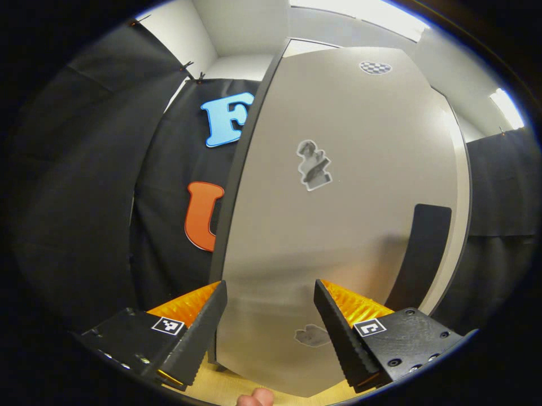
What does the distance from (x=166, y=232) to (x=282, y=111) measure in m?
0.691

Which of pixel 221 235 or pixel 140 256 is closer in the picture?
pixel 221 235

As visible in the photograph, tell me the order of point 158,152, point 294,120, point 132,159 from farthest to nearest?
point 158,152 > point 132,159 > point 294,120

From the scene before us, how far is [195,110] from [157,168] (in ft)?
1.253

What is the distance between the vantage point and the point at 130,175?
1.842ft

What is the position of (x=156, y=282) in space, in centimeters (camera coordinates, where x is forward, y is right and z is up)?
(63.8, -53.5, -41.2)

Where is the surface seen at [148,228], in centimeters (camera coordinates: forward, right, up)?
(64.2, -52.7, -11.9)

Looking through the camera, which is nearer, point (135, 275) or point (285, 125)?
point (285, 125)

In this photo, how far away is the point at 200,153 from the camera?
738mm

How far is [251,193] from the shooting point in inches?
8.93

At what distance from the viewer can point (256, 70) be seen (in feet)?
2.815

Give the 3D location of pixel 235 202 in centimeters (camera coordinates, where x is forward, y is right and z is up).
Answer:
(23.2, -4.6, 0.1)

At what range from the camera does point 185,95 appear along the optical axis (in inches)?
28.78

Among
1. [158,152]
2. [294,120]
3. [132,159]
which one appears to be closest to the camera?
[294,120]

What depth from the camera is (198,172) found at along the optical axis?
72.7 centimetres

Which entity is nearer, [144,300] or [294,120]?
[294,120]

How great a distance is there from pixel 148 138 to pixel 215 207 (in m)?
0.475

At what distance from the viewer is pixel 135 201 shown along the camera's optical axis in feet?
2.056

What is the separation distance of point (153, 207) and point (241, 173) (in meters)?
0.628

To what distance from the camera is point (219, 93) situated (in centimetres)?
77.8

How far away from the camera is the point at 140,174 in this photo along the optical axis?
63.7 cm

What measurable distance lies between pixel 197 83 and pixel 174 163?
1.955 feet

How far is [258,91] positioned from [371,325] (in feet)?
1.156
